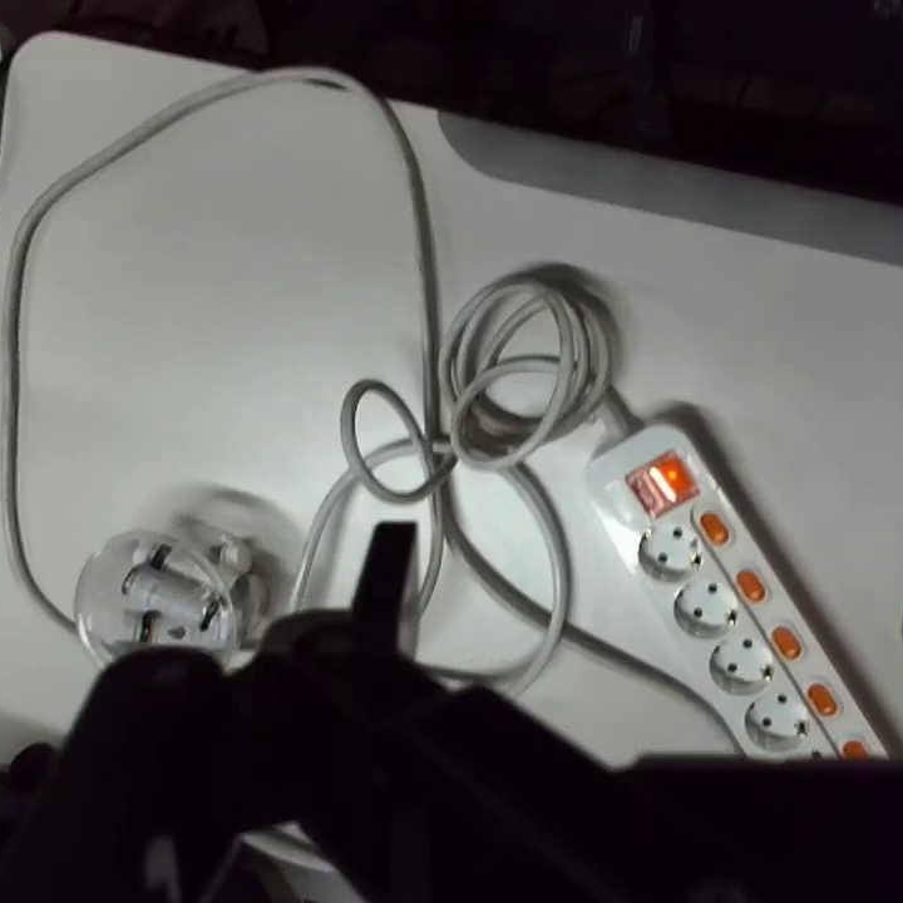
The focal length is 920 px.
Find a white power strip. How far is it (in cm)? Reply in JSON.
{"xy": [753, 616], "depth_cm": 56.6}
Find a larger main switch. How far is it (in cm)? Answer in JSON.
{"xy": [661, 483], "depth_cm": 56.1}
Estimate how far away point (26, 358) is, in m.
0.685
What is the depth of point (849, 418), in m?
0.568
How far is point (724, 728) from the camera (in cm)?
61.8
